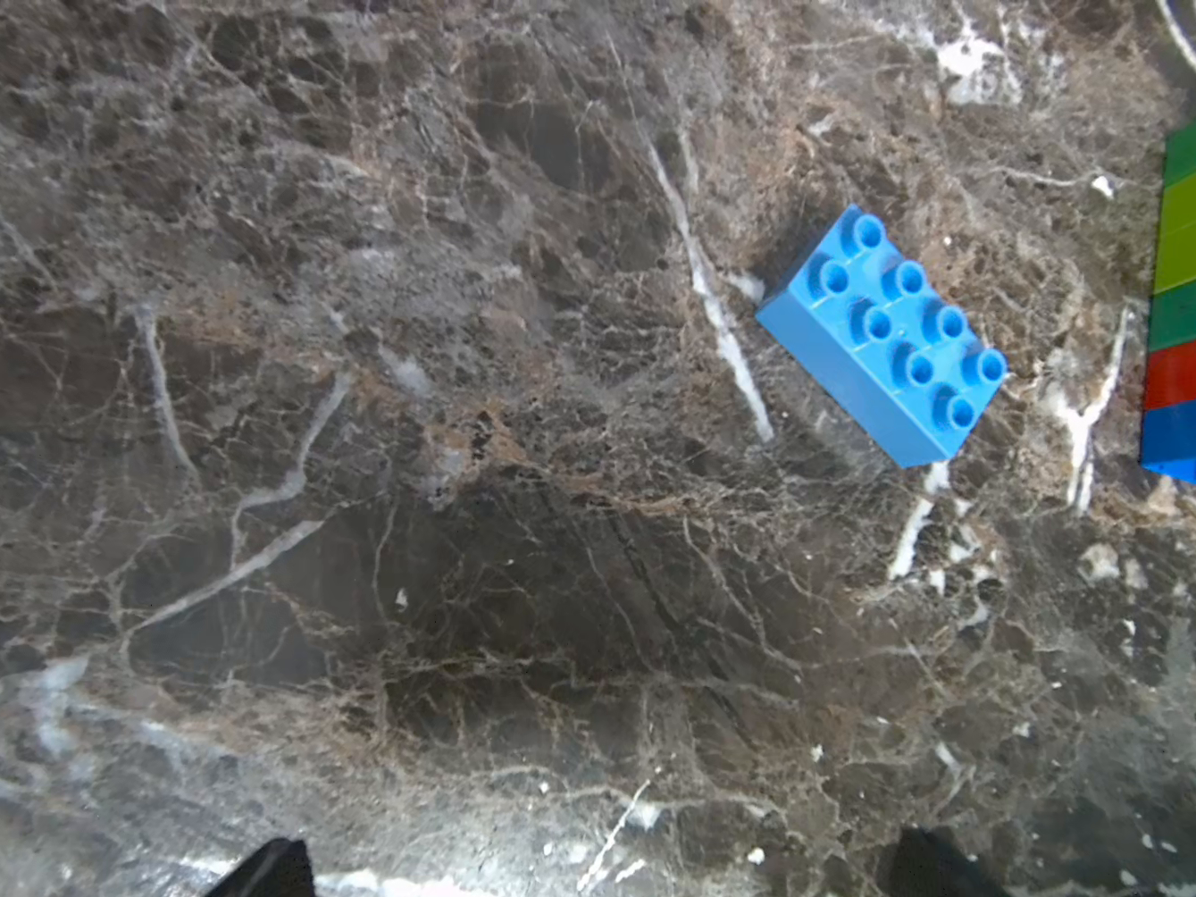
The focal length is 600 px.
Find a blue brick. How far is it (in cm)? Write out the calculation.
Position in the image: (855, 314)
Opposite edges: (805, 256), (971, 427)
Size in the image = √((971 - 805)² + (427 - 256)²) = 238 px
Actual size ≈ 6.3 cm
Depth = focal length × actual size / size in the image = 600 × 6.3 / 238 = 15.9 cm
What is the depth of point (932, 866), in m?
0.086
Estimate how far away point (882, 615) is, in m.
0.177
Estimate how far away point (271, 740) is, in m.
0.139
